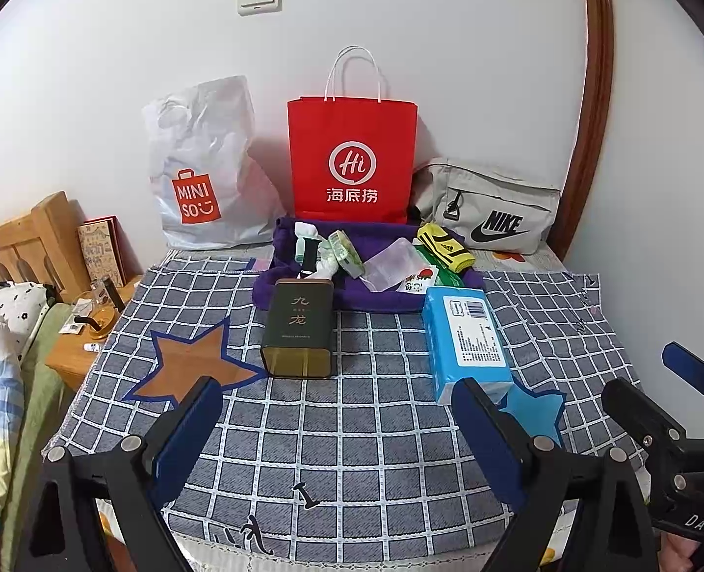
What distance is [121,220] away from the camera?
664 mm

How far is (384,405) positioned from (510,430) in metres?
0.28

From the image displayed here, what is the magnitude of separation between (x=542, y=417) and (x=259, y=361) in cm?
37.6

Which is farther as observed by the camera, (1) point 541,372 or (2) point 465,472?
(1) point 541,372

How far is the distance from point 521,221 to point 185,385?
67.7cm

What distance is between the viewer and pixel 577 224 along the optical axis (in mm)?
667

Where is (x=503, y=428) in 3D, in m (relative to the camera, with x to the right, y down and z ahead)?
(0.046, 0.042, 0.075)

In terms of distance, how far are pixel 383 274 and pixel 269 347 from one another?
0.24 meters

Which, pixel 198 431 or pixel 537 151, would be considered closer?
pixel 198 431

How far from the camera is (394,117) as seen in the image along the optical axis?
1.535 ft

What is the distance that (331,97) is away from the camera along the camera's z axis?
53.9cm

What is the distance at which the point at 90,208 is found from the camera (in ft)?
2.04

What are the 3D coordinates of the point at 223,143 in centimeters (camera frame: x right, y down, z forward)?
(-20.2, -23.0, 41.4)

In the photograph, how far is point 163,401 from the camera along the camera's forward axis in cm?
30.1

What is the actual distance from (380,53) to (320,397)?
0.63 metres

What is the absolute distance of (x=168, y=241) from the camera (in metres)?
0.55

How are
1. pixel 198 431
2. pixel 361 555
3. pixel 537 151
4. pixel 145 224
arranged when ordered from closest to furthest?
pixel 198 431, pixel 361 555, pixel 537 151, pixel 145 224

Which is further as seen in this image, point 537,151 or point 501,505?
point 537,151

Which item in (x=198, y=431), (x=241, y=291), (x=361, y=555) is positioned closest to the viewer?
(x=198, y=431)

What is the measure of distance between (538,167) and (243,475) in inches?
34.31

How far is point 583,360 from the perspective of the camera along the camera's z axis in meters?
0.38

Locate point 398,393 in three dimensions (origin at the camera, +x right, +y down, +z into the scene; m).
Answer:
(0.056, 0.129, 0.344)

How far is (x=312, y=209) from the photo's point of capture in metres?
0.58
